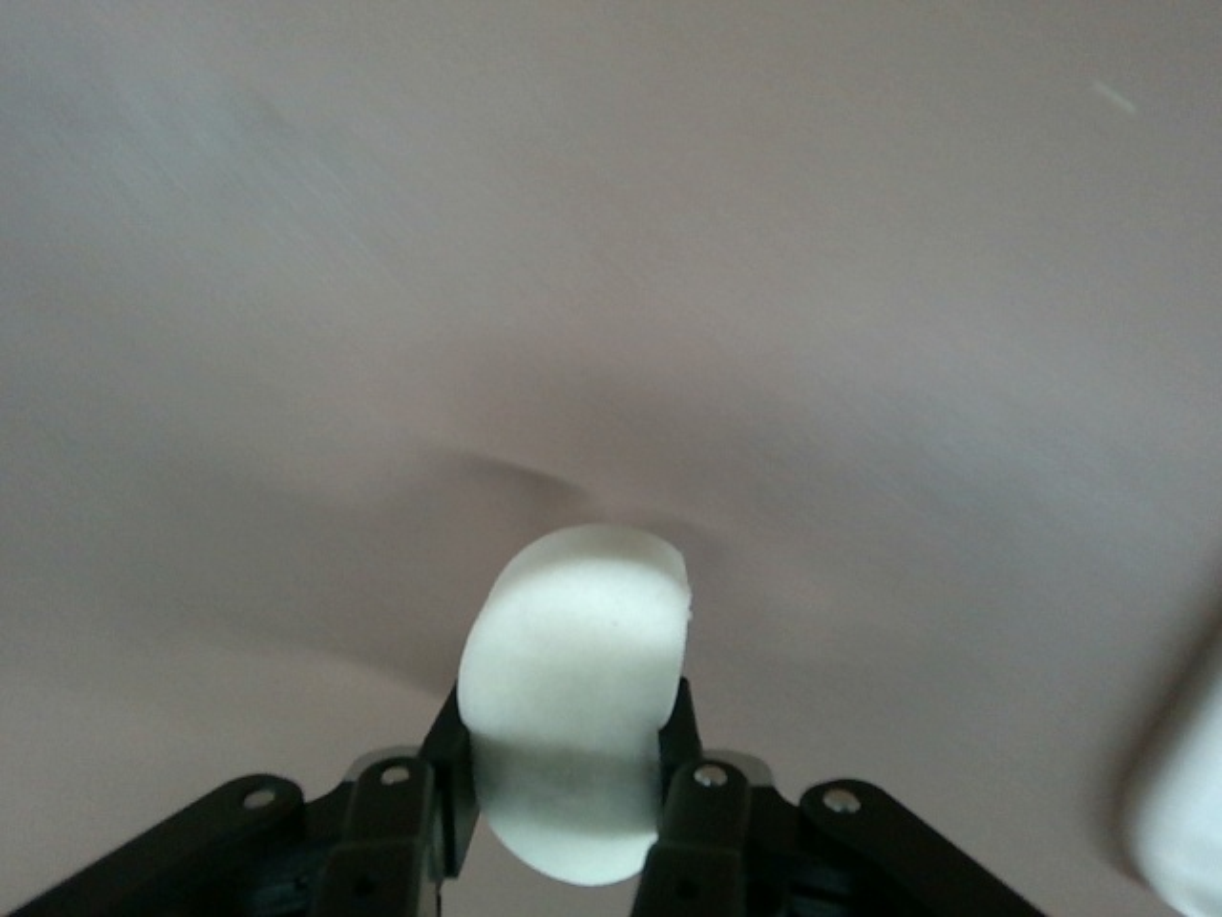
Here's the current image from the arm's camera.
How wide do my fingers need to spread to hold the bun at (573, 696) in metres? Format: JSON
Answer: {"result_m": 0.04}
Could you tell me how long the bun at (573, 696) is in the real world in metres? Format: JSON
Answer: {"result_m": 0.06}
